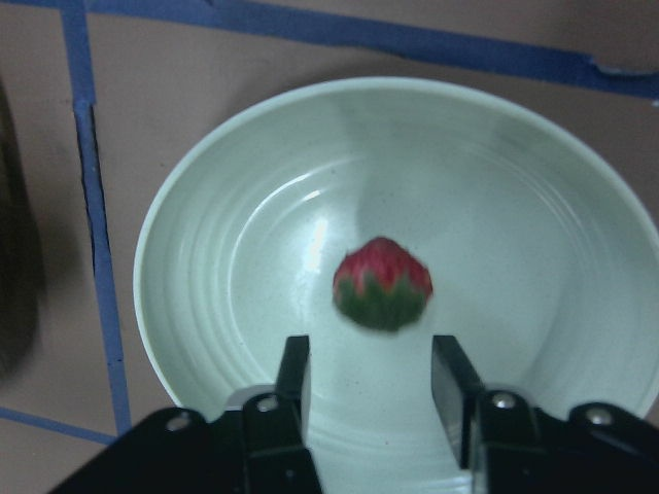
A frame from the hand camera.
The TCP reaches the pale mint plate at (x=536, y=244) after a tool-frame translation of 58 mm right, 36 mm up and 19 mm forward.
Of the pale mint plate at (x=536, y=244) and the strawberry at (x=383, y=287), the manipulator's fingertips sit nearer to the strawberry.
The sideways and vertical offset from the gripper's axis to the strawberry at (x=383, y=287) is 4 mm right and 21 mm up.
